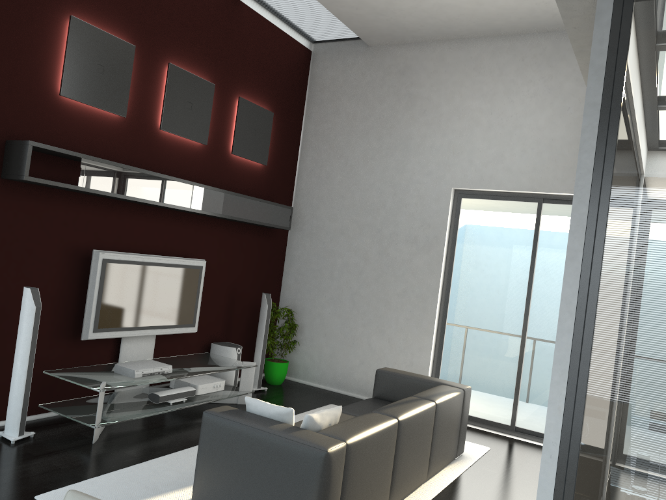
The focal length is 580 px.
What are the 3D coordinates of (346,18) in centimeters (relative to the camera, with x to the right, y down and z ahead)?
(16, -271, 677)

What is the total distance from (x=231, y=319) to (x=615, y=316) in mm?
5731

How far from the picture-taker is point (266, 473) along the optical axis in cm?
326

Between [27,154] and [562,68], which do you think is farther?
[562,68]

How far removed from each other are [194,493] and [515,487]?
2.71m

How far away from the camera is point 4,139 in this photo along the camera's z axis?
4493 millimetres

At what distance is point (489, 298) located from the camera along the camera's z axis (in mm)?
6629

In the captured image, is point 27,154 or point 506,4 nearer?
point 27,154

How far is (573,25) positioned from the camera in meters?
2.23

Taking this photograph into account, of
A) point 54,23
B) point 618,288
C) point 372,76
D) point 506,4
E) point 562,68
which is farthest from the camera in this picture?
point 372,76

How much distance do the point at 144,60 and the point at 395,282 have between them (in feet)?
12.3

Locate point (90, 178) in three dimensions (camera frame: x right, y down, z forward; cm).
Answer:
(-204, -60, 485)

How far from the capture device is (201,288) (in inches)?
248

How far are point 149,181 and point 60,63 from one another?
3.99 ft

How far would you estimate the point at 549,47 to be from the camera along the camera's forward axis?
6.41m

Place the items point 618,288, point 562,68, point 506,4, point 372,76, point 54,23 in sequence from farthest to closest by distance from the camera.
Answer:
point 372,76 → point 562,68 → point 506,4 → point 54,23 → point 618,288

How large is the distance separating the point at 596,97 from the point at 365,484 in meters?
2.64

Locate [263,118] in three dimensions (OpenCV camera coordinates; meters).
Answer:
(-0.86, -1.62, 7.15)

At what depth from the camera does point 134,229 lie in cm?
568

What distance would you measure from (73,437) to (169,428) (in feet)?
2.71

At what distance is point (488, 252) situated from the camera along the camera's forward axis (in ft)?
21.9

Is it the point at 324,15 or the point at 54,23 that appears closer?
the point at 54,23

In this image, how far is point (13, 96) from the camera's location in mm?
4519
